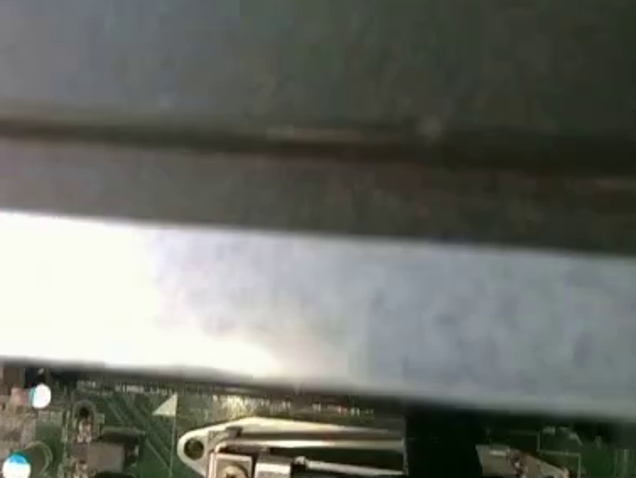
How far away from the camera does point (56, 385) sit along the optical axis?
193 mm

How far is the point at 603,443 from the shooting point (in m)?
0.17

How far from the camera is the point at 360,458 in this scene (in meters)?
0.18

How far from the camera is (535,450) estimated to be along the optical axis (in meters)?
0.17
